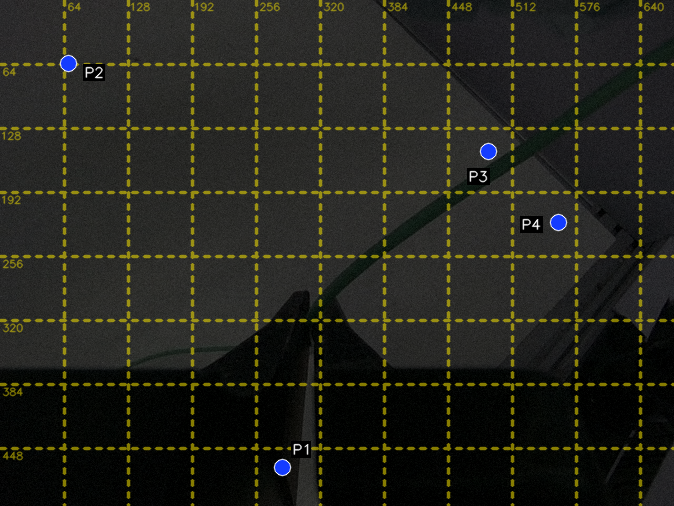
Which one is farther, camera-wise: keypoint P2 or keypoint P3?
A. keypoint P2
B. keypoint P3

B

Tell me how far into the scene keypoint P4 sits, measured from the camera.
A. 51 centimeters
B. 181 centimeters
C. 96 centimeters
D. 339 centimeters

A

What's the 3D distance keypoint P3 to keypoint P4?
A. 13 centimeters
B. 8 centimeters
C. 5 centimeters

A

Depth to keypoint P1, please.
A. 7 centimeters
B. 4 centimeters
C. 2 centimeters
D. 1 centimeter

A

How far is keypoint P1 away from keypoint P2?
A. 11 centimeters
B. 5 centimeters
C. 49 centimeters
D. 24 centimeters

C

